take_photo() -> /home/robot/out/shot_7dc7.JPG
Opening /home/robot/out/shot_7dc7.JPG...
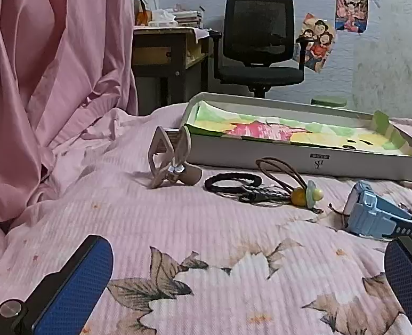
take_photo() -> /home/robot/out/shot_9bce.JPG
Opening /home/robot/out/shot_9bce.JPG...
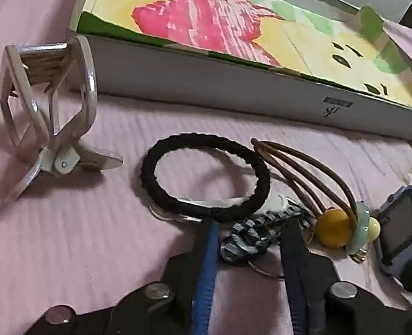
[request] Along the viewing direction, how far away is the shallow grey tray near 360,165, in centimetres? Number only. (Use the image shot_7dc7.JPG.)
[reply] 36.0
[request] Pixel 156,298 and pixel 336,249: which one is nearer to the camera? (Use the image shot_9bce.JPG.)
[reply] pixel 156,298
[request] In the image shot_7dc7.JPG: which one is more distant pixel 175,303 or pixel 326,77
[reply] pixel 326,77
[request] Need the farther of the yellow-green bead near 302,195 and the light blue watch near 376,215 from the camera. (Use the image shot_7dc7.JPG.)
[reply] yellow-green bead
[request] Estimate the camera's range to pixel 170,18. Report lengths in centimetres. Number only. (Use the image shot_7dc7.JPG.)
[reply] 169.5
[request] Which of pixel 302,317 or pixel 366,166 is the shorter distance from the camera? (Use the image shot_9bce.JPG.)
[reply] pixel 302,317
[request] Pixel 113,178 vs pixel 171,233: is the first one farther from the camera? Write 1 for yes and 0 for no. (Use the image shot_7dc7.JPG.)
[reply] 1
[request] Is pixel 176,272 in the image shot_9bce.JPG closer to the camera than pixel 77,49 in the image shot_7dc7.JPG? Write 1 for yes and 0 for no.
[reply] 1
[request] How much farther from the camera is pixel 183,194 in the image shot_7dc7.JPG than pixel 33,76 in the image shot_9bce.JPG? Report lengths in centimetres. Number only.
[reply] 18.8
